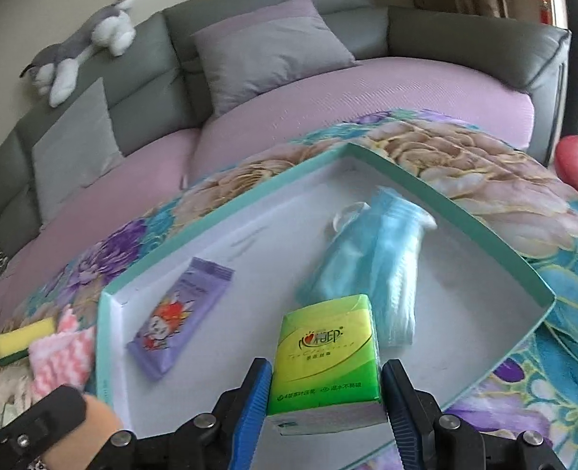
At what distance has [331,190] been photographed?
27.7cm

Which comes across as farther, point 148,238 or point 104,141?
point 104,141

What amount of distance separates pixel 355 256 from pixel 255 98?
2.205 feet

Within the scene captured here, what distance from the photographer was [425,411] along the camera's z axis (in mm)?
70

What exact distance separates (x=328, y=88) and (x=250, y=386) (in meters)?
0.629

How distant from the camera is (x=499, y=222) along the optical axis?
172 millimetres

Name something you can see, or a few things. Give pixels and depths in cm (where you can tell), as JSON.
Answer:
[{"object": "yellow sponge", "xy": [23, 339]}, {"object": "green tissue pack", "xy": [325, 358], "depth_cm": 10.6}]

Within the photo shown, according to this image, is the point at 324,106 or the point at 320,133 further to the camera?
the point at 324,106

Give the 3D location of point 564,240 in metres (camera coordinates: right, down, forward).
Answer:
(0.189, -0.008, 0.137)

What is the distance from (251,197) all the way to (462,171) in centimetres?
19.7

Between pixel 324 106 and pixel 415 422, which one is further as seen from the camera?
pixel 324 106

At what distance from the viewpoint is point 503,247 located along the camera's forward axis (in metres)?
0.143

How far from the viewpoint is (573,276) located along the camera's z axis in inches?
4.74

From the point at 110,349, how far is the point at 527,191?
38.6 centimetres

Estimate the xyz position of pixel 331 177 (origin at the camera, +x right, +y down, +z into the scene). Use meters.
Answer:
(0.041, -0.058, 0.286)

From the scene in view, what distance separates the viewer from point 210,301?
214mm

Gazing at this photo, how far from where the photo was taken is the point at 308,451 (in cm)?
12.4

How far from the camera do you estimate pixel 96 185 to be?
70.9 centimetres
